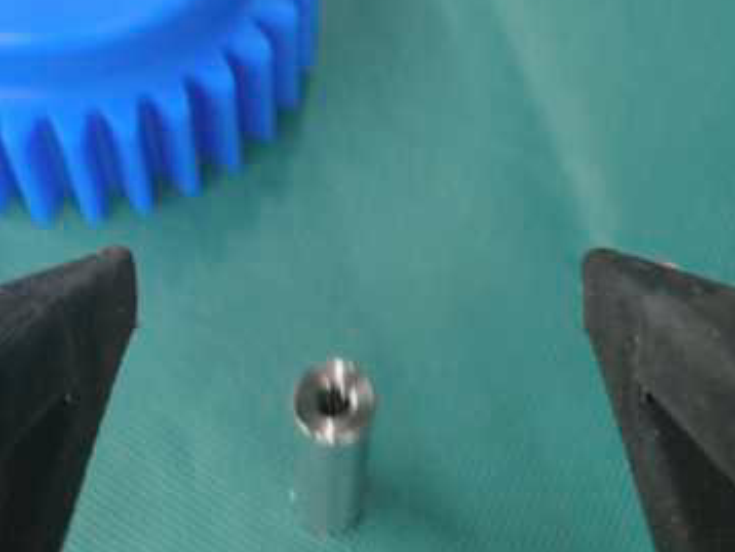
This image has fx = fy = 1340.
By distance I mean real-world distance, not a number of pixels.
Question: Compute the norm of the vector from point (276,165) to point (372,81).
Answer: Around 2.6 centimeters

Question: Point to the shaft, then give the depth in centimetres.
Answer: (333,446), 17.0 centimeters

